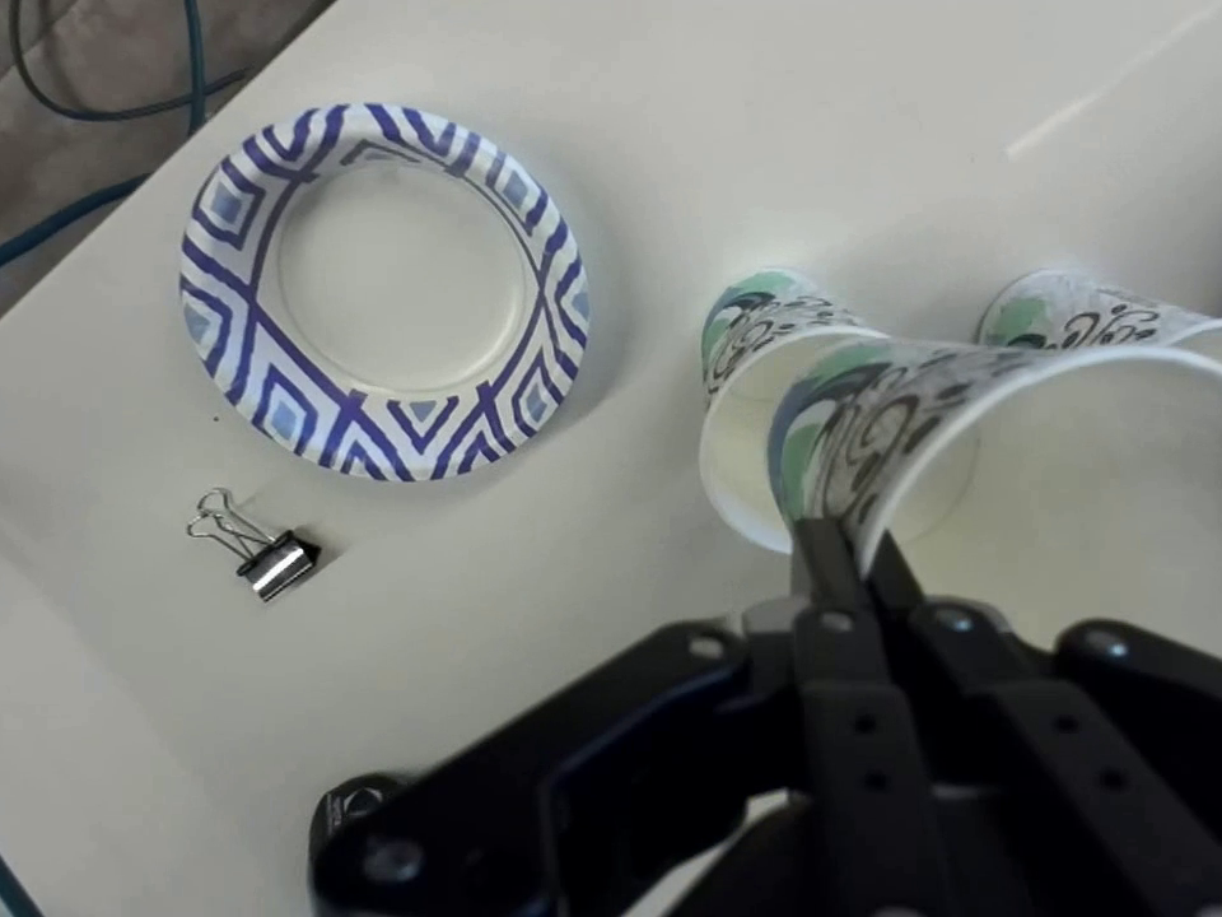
Is the strip of image to the left of the smaller cup near (1059, 310) narrower than the strip to its right?
no
Towing the smaller cup near (1059, 310) and the large cup near (1087, 482) away from the lens together, is the large cup near (1087, 482) the trailing one?
yes
Starting at the middle of the photo, does the path to the large cup near (1087, 482) head towards or away from the right border?
towards
